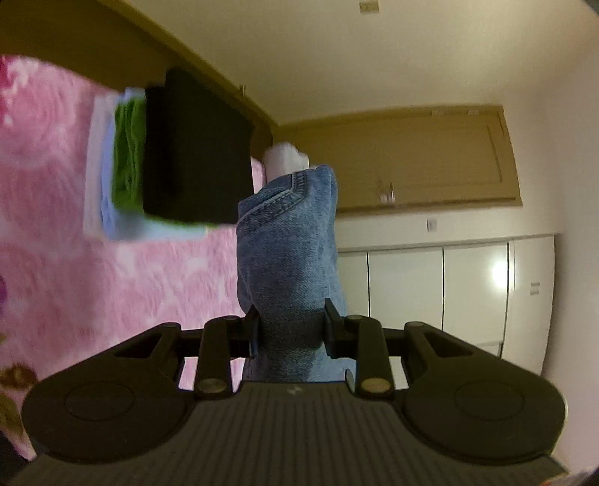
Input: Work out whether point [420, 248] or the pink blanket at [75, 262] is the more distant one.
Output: point [420, 248]
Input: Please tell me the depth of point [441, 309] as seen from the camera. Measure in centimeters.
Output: 196.9 centimeters
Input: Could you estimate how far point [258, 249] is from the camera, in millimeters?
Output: 120 millimeters
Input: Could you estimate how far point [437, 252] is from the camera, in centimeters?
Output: 196.9 centimeters
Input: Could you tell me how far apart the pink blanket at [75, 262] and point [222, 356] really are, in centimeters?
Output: 36.6 centimeters
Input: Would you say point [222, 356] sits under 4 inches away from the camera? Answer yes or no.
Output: yes
